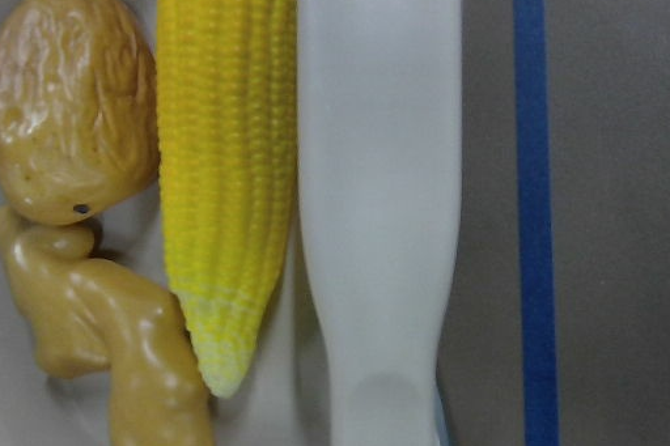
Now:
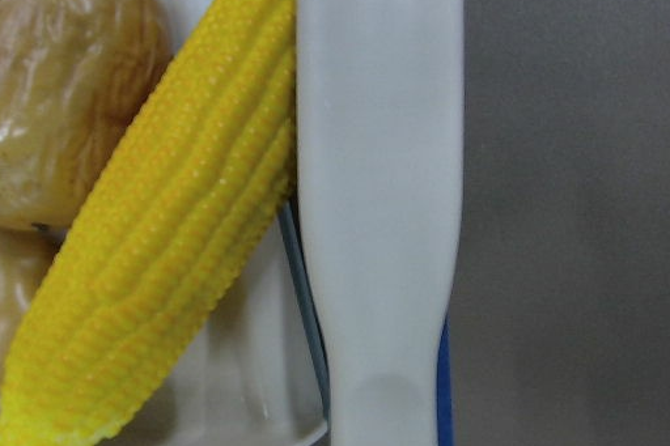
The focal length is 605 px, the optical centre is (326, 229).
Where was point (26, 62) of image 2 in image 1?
moved
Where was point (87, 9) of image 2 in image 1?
moved
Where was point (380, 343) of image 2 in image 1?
moved
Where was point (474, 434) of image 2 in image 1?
out of view
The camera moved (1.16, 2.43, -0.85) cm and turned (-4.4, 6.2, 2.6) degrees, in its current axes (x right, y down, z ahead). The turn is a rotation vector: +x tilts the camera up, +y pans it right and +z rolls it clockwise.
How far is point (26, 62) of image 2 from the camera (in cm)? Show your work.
In image 1: it moved, so can't triangulate
Estimated depth ≈ 17.6 cm
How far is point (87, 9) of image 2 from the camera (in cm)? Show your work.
In image 1: it moved, so can't triangulate
Estimated depth ≈ 17.7 cm
